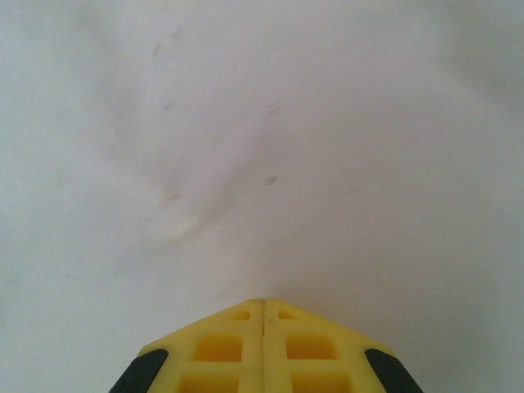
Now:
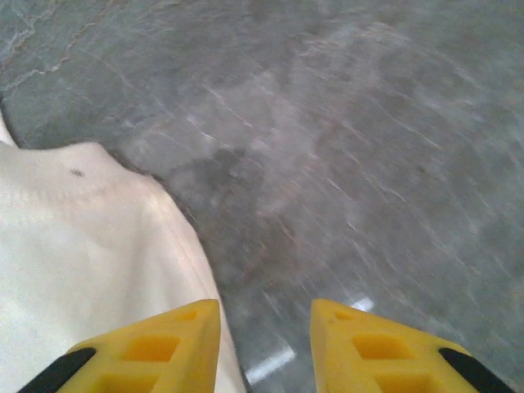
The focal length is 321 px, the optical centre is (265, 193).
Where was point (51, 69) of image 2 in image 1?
out of view
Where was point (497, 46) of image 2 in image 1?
out of view
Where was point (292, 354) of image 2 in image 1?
out of view
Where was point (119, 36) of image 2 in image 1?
out of view
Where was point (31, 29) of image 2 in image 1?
out of view
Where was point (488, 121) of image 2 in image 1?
out of view
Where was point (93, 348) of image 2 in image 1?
on the gripper
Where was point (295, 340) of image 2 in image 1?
out of view
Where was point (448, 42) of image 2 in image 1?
out of view
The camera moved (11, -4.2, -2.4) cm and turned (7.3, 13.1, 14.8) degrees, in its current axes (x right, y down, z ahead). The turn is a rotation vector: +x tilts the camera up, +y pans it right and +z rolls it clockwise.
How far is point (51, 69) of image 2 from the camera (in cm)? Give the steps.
Match in image 1: out of view, so can't triangulate
Depth ≈ 13.0 cm
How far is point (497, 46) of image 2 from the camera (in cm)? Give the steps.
Match in image 1: out of view, so can't triangulate
Depth ≈ 15.0 cm
